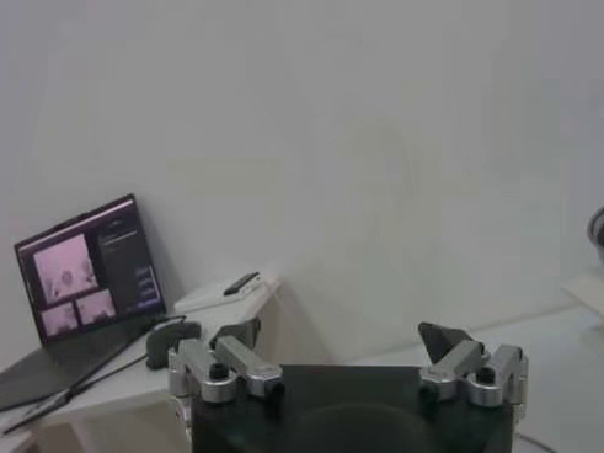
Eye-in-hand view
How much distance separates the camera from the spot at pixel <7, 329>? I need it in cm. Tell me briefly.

From the lens, the spot at pixel <7, 329> is about 104.1cm away.

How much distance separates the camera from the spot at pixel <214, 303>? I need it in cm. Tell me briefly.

From the lens, the spot at pixel <214, 303> is about 74.4cm away.

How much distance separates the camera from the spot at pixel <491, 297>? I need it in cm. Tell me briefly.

From the lens, the spot at pixel <491, 297> is about 68.0cm away.

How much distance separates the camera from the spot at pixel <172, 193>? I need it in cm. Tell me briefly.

From the lens, the spot at pixel <172, 193> is about 82.5cm away.

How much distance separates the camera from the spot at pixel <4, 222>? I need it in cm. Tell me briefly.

From the lens, the spot at pixel <4, 222> is about 97.3cm away.

